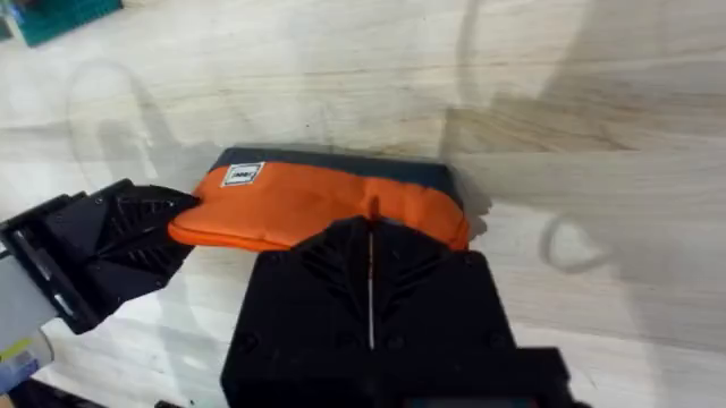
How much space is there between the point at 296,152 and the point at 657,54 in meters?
0.245

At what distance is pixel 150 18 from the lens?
1.165ft

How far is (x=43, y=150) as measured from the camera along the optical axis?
50.9 cm

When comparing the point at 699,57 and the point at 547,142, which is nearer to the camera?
the point at 699,57

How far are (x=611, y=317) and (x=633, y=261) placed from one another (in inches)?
1.86

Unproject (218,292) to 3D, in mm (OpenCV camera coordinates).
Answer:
(-169, 107, 468)

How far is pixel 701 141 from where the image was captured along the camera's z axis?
22.6cm

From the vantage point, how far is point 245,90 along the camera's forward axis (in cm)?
34.3

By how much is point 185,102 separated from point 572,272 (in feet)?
1.143

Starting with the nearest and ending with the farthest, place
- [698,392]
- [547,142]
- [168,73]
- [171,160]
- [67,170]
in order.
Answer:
[547,142] → [698,392] → [168,73] → [171,160] → [67,170]

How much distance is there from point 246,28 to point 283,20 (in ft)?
0.115

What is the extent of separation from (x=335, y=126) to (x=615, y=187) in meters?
0.195

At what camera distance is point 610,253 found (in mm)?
270

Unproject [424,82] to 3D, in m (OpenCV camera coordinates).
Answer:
(0.038, -0.077, 0.277)

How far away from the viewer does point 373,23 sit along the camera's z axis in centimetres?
27.6

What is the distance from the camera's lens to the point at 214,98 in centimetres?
36.0

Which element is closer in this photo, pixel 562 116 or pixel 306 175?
pixel 562 116

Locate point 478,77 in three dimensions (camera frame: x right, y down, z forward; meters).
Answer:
(0.069, -0.076, 0.262)

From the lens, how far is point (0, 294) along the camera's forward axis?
0.982 feet

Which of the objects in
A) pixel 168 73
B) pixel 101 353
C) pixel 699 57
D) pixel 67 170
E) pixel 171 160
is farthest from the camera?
pixel 101 353

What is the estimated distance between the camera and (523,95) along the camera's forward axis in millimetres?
254

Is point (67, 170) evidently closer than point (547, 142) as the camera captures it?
No

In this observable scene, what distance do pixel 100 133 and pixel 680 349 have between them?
552 millimetres
